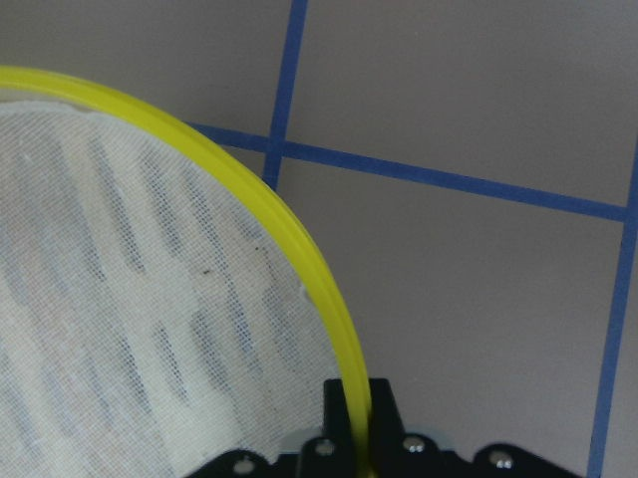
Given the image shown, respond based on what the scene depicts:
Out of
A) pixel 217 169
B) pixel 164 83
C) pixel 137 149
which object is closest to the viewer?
pixel 217 169

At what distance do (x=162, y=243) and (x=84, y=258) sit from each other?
0.028m

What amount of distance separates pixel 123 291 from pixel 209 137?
150mm

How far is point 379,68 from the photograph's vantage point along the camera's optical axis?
290 millimetres

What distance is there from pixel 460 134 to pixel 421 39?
0.065 m

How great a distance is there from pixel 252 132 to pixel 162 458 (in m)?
0.189

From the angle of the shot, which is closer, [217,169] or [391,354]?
[217,169]

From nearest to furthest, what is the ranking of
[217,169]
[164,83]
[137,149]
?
1. [217,169]
2. [137,149]
3. [164,83]

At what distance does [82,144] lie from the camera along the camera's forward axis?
0.150m

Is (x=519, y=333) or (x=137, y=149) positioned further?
(x=519, y=333)

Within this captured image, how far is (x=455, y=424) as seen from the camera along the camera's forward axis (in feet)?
0.944

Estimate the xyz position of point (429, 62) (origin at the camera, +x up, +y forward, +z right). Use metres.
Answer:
(0.110, 0.291, 0.066)

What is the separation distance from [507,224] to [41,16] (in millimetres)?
317

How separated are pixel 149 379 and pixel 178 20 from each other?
0.733ft

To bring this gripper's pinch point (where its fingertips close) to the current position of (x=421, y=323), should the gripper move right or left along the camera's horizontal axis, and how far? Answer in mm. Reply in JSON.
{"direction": "right", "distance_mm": 49}

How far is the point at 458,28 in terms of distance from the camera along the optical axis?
292mm

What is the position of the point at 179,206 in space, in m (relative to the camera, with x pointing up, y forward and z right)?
(0.010, 0.153, -0.048)

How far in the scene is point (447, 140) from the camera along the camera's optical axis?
291 millimetres

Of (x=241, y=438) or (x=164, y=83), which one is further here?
(x=164, y=83)

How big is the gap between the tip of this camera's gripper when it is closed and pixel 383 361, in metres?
0.130

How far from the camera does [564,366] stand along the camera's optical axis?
0.959 feet

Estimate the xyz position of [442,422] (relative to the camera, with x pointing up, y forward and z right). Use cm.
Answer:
(-11.7, 28.7, 7.3)

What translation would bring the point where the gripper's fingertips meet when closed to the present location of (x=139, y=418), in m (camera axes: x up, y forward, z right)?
(-0.004, 0.001, -0.076)

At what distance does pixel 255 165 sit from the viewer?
0.285 metres

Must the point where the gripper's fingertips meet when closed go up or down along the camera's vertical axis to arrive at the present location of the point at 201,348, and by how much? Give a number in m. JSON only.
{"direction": "up", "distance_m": 0.021}

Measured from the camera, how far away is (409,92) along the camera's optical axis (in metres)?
0.290

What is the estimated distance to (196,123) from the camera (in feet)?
0.931
